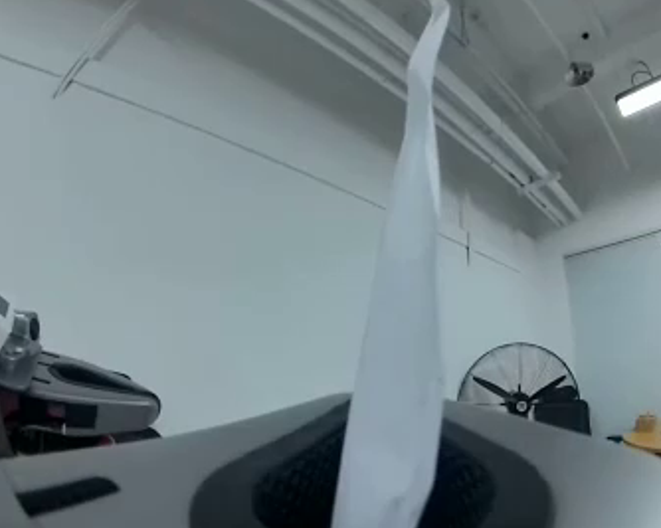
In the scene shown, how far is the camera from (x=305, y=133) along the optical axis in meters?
1.55

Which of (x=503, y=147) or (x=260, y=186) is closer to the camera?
(x=260, y=186)

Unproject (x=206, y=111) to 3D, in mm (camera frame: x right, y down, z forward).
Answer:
(-589, -692, 1275)

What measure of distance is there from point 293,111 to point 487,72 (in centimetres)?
142.4

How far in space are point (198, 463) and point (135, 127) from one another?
1.43 meters

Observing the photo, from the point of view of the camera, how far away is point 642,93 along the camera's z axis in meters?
1.09

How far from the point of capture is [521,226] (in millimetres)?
2762

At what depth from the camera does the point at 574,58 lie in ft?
5.58

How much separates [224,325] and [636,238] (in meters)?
3.30

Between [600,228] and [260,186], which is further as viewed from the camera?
[600,228]

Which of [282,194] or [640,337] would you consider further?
[640,337]

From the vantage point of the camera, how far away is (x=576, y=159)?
249.8 cm

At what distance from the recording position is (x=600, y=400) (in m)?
1.92

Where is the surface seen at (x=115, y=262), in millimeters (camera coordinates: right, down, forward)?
(-773, -1, 992)

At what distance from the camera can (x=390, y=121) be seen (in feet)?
6.46

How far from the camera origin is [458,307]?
1888mm

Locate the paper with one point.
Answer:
(404, 273)

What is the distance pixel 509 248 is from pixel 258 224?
2316 millimetres
